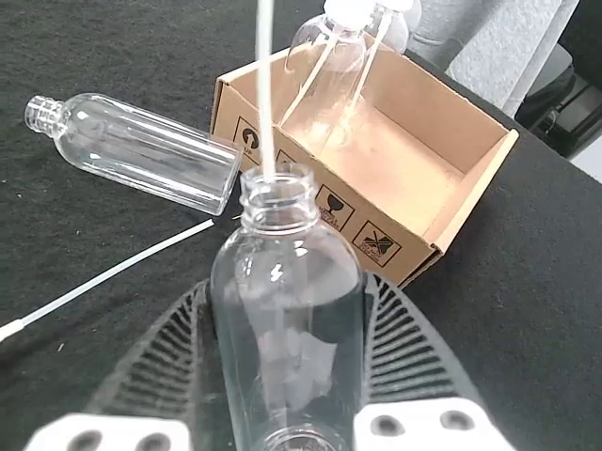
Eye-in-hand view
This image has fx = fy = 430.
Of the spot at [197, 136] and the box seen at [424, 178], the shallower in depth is the spot at [197, 136].
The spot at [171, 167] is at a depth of nine inches.
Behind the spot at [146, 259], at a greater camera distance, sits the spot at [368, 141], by four inches.
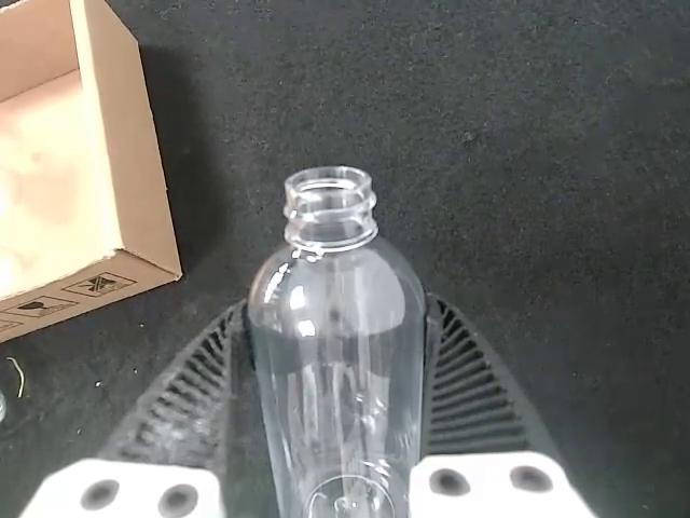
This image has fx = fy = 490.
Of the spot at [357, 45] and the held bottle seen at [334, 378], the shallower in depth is the held bottle seen at [334, 378].
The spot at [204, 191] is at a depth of ten inches.
